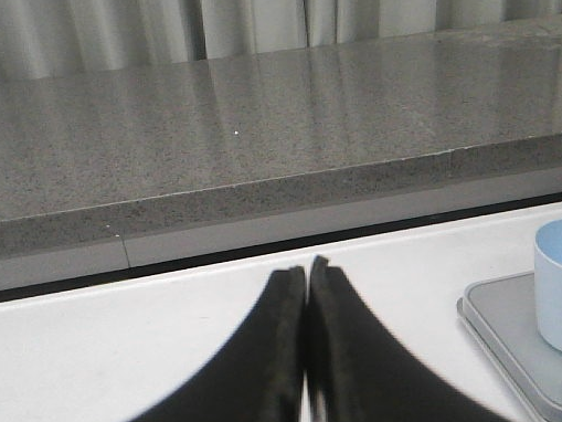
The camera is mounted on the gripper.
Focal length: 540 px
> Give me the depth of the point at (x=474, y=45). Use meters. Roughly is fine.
1.01
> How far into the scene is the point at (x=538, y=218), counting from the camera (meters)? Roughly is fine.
0.64
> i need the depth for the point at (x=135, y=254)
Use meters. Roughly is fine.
0.61
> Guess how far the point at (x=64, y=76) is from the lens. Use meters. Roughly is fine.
1.10
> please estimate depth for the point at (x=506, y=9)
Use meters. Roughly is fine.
1.19
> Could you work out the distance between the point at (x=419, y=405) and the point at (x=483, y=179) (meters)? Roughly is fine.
0.62
